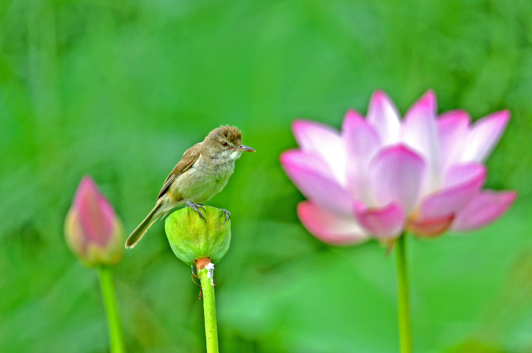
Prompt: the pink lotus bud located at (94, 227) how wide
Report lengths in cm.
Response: Width-wise, the pink lotus bud located at (94, 227) comes in at 6.3 centimetres.

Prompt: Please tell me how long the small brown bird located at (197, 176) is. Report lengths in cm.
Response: The real-world length of the small brown bird located at (197, 176) comes to approximately 19.5 centimetres.

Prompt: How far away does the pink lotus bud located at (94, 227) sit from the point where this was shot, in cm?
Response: From the lens, the pink lotus bud located at (94, 227) is about 94.7 centimetres away.

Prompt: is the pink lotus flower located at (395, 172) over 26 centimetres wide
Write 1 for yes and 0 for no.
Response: 0

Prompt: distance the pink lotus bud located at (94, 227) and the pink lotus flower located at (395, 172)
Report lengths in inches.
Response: The 3D distance between the pink lotus bud located at (94, 227) and the pink lotus flower located at (395, 172) comes to 13.8 inches.

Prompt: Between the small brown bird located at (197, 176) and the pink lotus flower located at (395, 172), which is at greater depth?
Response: When the small brown bird located at (197, 176) and the pink lotus flower located at (395, 172) are compared by camera distance, the farther is the small brown bird.

